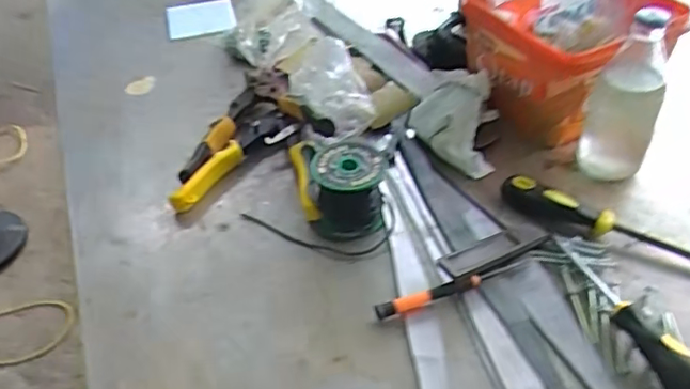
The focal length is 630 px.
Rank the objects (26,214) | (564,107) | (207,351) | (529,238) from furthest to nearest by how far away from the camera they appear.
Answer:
1. (26,214)
2. (564,107)
3. (529,238)
4. (207,351)

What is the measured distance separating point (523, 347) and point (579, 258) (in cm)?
11.5

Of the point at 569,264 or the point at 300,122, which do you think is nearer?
the point at 569,264

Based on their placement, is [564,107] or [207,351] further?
[564,107]

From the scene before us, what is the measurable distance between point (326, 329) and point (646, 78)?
0.372 metres

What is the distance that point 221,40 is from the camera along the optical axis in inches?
37.30

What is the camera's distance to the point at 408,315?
21.06 inches

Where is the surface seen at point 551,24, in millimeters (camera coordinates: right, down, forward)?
(234, -193, 709)

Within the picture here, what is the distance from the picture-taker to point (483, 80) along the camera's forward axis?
70.2cm

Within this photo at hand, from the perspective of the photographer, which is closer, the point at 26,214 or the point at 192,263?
the point at 192,263

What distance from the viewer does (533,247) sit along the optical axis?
57.8 cm

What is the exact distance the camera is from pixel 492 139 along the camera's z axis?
71.7 cm

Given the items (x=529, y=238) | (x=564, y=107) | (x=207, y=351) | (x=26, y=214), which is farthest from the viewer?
(x=26, y=214)

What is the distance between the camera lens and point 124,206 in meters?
0.686

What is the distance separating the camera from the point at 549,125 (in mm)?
675

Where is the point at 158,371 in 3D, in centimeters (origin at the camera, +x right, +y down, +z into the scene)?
(-15.4, 14.6, 51.6)

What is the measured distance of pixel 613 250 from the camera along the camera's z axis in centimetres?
57.4

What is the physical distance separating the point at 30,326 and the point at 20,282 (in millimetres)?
129

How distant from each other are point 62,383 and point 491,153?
3.698ft

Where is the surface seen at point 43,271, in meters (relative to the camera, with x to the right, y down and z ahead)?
(-0.765, 0.196, 1.585)

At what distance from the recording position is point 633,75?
0.579m

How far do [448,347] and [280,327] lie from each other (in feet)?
0.471

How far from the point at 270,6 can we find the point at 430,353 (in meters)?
0.559
